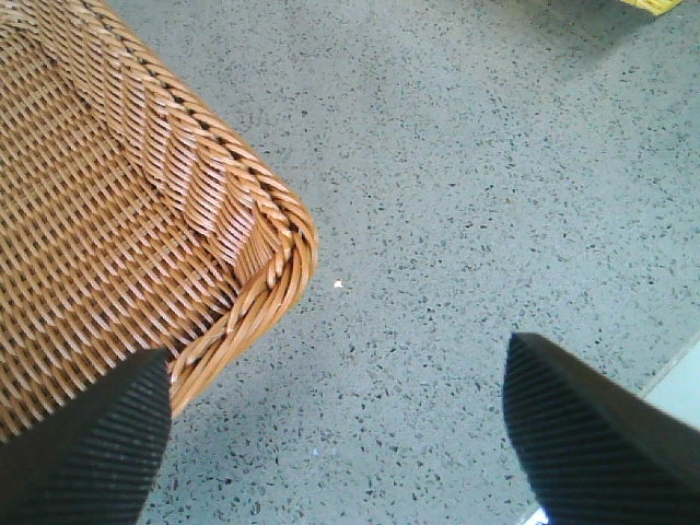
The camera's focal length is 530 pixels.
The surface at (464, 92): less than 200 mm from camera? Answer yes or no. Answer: No
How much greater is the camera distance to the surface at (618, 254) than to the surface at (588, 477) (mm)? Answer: 190 mm
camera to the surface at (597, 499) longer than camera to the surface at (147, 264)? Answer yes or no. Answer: No
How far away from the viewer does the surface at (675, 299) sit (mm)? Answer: 257 mm
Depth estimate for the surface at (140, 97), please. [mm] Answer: 269 mm
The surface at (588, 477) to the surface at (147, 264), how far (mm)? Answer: 237 mm
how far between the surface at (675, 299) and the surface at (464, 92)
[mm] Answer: 158 mm
